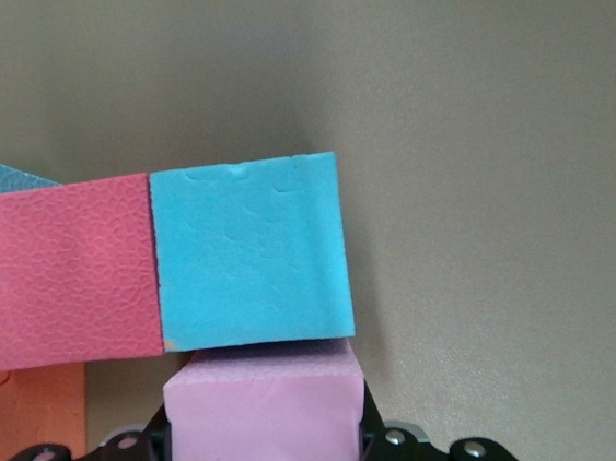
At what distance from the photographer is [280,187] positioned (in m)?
0.133

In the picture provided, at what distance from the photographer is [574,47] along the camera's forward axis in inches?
7.56

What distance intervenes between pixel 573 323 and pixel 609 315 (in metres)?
0.015

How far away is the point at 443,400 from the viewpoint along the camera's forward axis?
0.591 feet

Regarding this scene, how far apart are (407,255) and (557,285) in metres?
0.065

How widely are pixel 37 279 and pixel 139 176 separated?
4.8cm

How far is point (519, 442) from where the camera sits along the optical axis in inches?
6.93

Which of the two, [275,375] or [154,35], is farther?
[154,35]

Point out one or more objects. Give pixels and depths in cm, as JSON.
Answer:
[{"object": "pink block", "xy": [264, 421], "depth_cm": 11.8}]

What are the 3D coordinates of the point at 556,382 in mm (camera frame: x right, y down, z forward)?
(105, 65, 177)

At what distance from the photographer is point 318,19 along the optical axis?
0.203m

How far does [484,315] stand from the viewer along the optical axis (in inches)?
7.19

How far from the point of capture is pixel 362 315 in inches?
7.34

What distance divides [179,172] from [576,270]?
16.7 cm

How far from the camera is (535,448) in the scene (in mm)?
175

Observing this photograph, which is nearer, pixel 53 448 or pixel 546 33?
pixel 53 448

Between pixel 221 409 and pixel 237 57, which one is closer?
pixel 221 409

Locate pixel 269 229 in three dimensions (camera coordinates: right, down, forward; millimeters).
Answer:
(-12, 0, 132)
